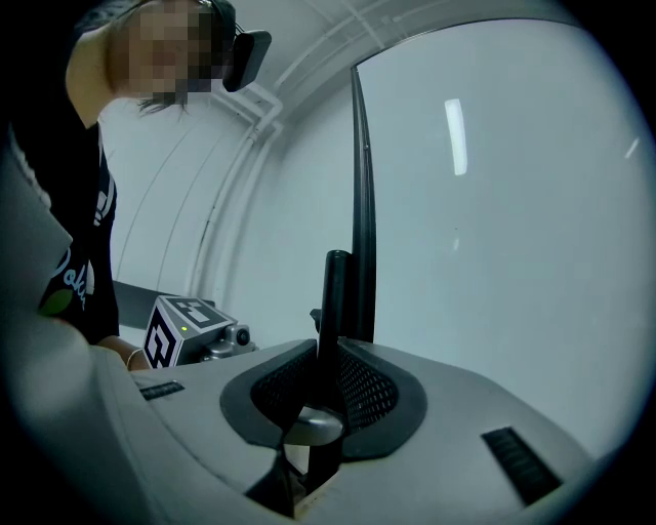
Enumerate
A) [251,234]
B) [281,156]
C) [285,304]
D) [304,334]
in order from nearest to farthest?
[304,334] < [285,304] < [251,234] < [281,156]

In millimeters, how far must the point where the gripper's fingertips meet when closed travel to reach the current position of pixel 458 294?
441

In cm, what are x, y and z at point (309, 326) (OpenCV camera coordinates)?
(-9.2, 29.6, 68.5)

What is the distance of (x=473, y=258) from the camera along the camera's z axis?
34.1cm

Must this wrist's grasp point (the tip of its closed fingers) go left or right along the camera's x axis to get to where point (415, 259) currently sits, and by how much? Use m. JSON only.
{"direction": "right", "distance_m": 0.281}

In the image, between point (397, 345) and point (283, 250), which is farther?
point (283, 250)

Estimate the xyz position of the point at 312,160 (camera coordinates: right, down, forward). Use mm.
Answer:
(-125, -758, 1028)

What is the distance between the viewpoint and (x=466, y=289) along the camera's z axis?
0.339 m

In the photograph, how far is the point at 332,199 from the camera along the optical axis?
2.546 ft

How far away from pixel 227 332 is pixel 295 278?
691mm

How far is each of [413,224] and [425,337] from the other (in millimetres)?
363

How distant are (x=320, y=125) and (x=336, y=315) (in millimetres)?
1639

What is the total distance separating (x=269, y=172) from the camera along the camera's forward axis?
135.1 centimetres

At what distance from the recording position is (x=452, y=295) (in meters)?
0.362

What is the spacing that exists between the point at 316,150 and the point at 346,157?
0.418m

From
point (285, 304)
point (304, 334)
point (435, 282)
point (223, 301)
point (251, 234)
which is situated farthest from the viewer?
point (251, 234)

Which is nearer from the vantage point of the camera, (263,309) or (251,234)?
(263,309)

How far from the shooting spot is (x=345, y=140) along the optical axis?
32.62 inches

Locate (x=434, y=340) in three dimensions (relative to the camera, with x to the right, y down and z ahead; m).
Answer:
(0.299, 0.223, 0.366)

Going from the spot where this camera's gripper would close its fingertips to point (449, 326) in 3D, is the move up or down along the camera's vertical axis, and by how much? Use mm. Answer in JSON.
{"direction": "down", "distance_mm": 123}

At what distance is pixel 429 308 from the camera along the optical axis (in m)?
0.397

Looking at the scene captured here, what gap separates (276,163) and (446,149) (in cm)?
152.3

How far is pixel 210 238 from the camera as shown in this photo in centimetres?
94.8

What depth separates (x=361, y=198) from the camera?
122 millimetres

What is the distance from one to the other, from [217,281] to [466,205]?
136.3 cm

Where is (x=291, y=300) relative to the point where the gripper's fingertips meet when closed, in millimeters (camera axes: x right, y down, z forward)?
(-192, 151, 695)

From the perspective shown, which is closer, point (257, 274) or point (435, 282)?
point (435, 282)
